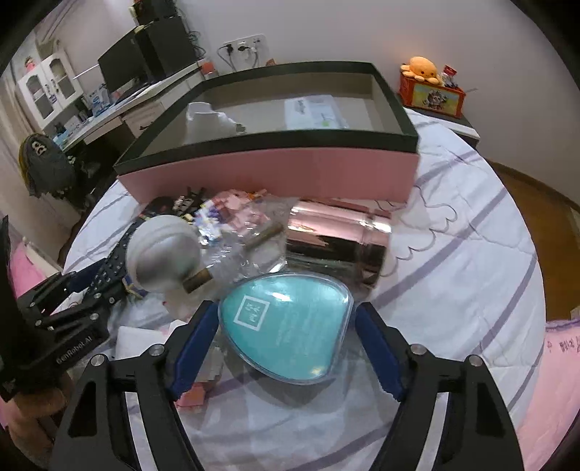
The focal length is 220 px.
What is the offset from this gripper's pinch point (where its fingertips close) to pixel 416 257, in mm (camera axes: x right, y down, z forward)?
(86, -30, 2)

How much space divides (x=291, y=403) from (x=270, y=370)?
0.037m

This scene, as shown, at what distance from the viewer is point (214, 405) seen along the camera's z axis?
0.104m

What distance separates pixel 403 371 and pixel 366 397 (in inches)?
1.90

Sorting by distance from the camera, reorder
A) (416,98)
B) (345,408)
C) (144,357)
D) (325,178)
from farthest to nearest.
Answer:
(416,98) > (325,178) > (345,408) > (144,357)

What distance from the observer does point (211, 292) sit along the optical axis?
117mm

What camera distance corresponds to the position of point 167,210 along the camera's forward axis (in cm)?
18.4

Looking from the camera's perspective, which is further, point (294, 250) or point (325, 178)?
point (325, 178)

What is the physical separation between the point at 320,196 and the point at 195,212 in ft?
0.334

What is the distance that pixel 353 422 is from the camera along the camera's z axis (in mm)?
87

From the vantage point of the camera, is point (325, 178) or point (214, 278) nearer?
point (214, 278)

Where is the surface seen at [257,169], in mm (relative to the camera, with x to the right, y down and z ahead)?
(-21, -60, 161)

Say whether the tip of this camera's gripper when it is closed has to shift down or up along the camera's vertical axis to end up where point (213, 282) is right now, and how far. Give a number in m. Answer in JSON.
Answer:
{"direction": "up", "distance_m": 0.018}

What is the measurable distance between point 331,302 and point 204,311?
0.193ft

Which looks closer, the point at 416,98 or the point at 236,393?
the point at 236,393

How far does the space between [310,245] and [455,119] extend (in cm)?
122.8

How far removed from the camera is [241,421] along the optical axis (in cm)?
9.7

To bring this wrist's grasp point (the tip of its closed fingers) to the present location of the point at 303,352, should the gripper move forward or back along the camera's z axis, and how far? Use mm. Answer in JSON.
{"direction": "back", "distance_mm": 42}

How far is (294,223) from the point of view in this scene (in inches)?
4.48

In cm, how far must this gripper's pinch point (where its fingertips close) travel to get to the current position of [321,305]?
3.7

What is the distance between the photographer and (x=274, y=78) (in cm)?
27.3

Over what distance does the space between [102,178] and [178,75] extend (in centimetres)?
110.5

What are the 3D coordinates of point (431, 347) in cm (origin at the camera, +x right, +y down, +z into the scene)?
(8.4, 5.7, 9.9)

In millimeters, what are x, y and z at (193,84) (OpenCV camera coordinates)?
(-508, -909, 911)

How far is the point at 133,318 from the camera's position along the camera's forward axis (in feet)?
0.471

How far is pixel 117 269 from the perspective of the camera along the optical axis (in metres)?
0.153

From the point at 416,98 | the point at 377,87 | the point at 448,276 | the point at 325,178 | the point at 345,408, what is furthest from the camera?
the point at 416,98
